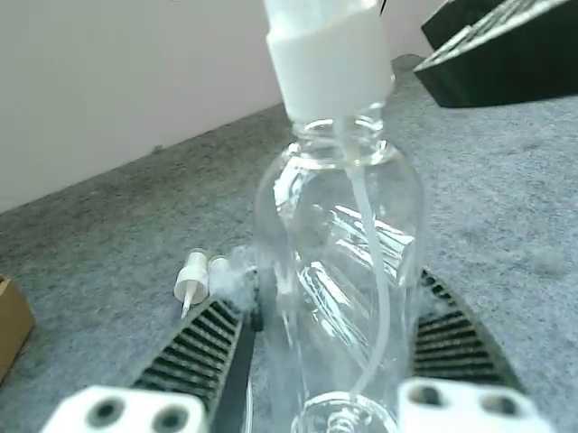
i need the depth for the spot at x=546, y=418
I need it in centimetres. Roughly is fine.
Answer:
20
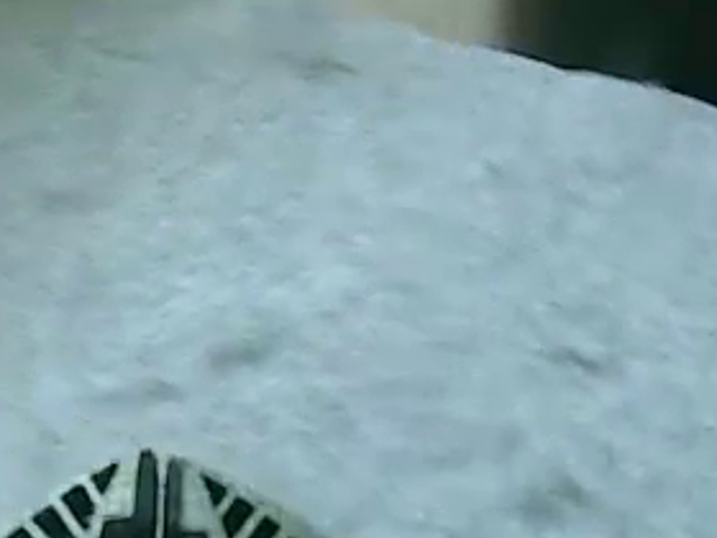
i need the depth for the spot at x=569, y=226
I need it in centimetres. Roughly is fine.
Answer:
36
